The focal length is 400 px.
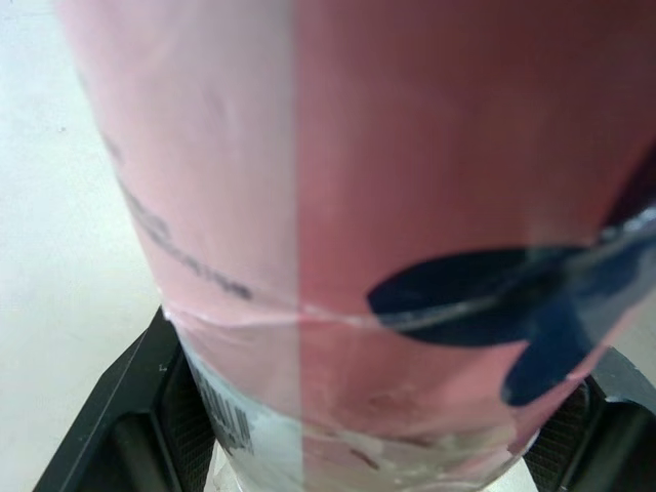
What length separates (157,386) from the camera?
64 mm

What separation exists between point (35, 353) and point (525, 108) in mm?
136

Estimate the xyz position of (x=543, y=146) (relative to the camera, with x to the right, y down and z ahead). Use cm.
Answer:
(3.4, -1.6, 6.3)

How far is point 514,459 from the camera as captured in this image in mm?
77

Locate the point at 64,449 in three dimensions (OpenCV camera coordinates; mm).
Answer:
(-40, 31, 60)

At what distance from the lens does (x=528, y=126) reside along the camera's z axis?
60mm

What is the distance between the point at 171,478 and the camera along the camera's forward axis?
64 mm

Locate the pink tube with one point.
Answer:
[349, 235]

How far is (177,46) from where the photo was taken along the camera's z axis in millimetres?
69

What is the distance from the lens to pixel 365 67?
2.07 inches

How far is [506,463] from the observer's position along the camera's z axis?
7.7 centimetres

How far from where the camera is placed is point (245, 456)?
0.064m

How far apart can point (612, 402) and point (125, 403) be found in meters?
0.077

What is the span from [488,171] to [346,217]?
22mm
